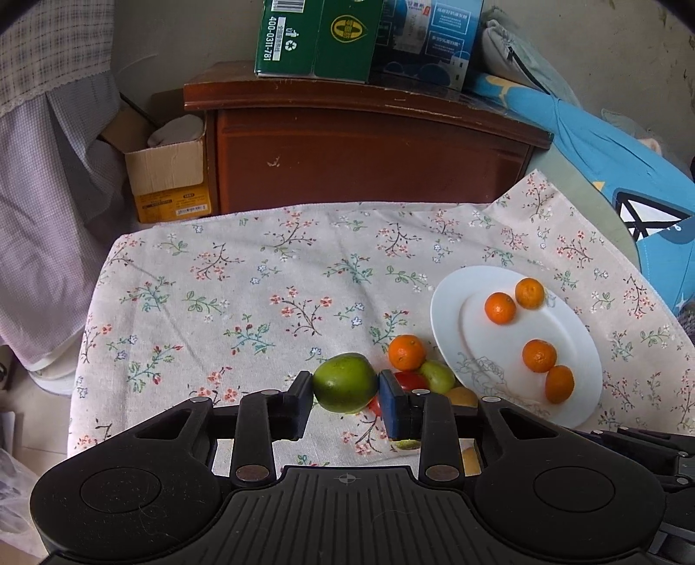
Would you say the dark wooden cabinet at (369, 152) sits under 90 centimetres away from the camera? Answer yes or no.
yes
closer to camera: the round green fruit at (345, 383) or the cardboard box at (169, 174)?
round green fruit
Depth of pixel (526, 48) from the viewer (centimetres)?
36.2
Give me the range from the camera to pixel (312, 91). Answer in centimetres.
27.1
